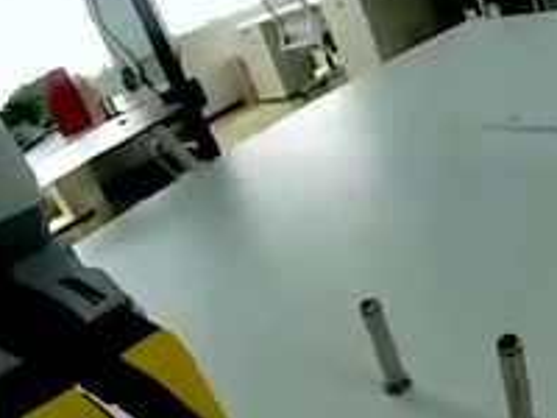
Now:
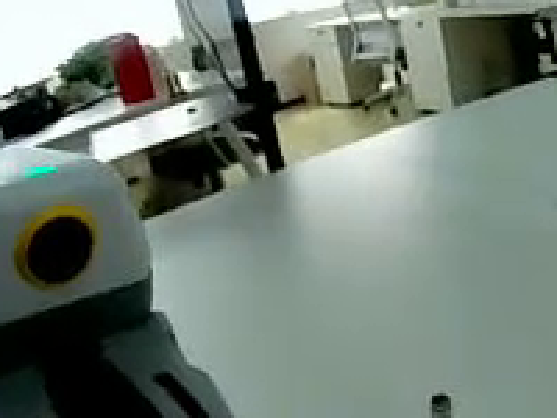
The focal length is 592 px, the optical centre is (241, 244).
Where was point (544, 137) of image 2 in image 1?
[464, 74]
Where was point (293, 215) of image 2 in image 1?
[233, 193]
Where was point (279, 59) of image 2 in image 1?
[209, 66]
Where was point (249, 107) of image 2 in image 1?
[176, 106]
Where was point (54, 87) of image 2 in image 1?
out of view
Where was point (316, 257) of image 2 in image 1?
[255, 225]
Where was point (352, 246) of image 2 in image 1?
[288, 208]
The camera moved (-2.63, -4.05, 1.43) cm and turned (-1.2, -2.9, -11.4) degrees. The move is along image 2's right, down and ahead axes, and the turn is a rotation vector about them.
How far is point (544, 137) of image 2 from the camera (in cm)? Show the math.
Match in image 1: (464, 74)
Lens distortion: too large to triangulate
Estimated depth ≈ 80.7 cm
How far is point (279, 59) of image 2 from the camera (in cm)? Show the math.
Match in image 1: (209, 66)
Lens distortion: too large to triangulate
Estimated depth ≈ 484.9 cm
